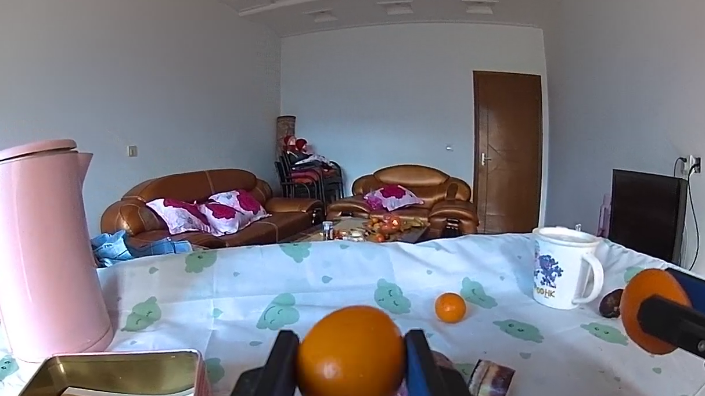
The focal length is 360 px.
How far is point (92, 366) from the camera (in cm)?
22.7
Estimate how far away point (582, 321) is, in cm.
37.3
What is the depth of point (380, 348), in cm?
10.4
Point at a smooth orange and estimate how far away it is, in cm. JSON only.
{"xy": [352, 355], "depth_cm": 10.1}
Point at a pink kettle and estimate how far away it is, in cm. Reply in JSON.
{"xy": [49, 305], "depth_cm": 25.5}
